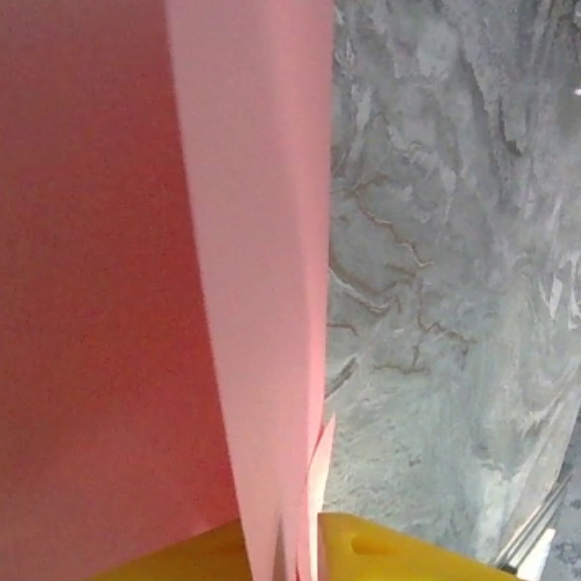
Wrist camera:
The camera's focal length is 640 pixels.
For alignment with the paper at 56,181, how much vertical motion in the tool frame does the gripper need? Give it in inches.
Up: 2.0 inches.
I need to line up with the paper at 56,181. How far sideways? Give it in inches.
Left: 1.3 inches.
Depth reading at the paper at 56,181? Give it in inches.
3.3 inches.
